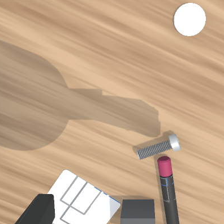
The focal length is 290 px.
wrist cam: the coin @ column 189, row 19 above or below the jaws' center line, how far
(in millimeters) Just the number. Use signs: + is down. -91
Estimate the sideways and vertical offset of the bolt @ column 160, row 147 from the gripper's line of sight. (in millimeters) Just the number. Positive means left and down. [-14, -1]
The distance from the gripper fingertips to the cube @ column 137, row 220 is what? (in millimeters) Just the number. 77
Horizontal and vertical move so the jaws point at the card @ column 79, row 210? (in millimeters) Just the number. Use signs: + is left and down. [51, 57]
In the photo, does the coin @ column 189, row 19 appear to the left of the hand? No
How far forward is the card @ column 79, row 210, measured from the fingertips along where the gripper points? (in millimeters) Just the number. 83
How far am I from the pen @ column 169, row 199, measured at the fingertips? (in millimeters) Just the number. 87
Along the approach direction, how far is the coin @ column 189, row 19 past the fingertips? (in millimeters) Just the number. 79
